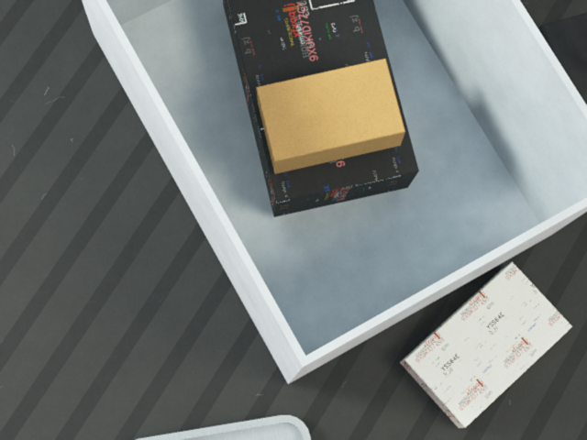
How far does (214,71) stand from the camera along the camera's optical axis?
106.3cm

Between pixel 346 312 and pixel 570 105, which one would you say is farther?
pixel 346 312

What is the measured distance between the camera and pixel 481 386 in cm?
98.4

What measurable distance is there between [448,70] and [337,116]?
0.606 ft

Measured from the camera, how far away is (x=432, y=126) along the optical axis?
106.3 cm

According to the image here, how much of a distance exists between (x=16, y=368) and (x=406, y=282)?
379 millimetres

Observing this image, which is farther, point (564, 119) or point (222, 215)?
point (564, 119)

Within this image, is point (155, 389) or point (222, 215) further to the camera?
point (155, 389)

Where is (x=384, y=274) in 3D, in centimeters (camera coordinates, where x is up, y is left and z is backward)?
(-5.3, -8.8, -102.9)

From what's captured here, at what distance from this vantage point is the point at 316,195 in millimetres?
984

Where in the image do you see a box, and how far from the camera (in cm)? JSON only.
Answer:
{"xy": [485, 345], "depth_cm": 99.2}

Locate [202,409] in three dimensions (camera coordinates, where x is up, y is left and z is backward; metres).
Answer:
(-0.178, 0.086, -0.996)

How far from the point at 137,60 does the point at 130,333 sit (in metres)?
0.29

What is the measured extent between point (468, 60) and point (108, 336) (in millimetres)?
431

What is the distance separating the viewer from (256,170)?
3.426 ft

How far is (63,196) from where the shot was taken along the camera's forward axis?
1031 millimetres

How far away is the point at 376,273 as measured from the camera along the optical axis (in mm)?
1029

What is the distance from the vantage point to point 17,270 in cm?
101.4
